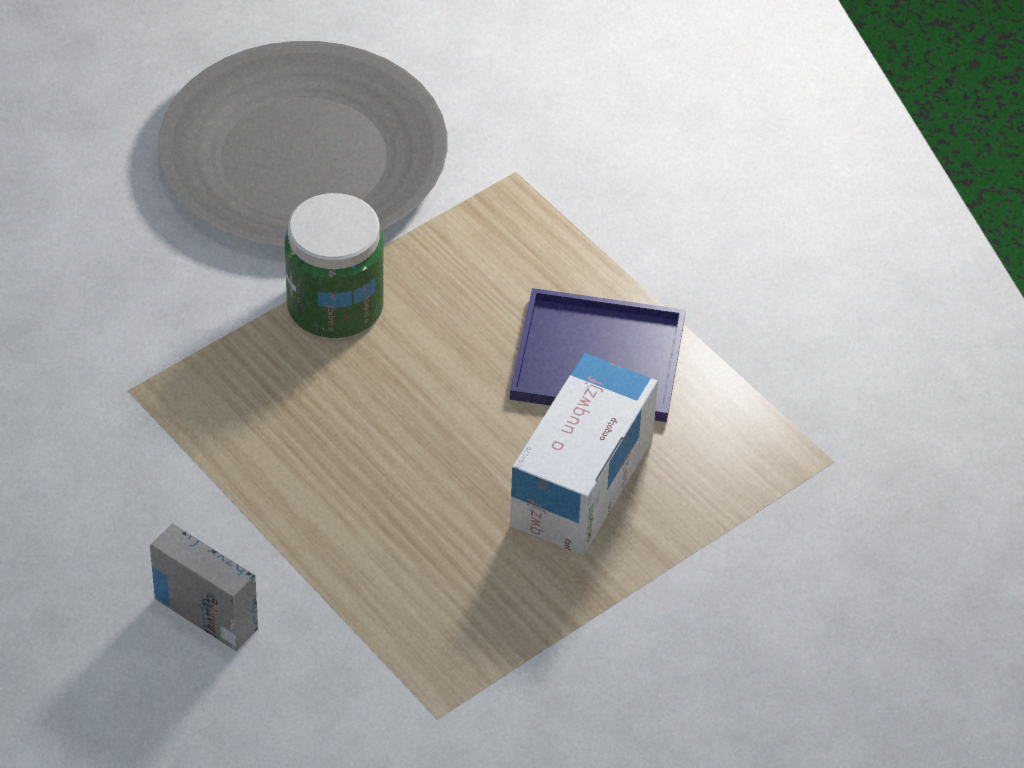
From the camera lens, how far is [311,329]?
2.71 meters

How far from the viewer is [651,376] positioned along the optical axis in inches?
106.18

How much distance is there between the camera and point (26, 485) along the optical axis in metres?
2.61

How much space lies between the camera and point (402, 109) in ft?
9.44

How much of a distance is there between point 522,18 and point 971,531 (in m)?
0.69

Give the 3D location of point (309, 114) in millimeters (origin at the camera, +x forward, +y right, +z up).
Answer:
(2884, -181, 241)

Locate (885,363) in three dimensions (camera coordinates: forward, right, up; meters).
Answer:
(2.718, 0.314, 0.017)

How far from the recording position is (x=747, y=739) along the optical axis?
8.098 feet

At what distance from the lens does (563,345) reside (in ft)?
8.91

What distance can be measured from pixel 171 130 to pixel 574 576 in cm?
58.5

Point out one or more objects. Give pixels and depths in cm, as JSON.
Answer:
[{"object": "box", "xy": [204, 586], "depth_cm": 247.1}]

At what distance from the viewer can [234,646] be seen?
250.4 cm

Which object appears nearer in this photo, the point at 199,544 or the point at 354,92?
the point at 199,544

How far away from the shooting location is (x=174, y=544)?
2.48 meters

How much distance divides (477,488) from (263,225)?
0.33 meters

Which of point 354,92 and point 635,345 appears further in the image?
point 354,92

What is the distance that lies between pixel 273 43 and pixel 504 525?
1.866 feet
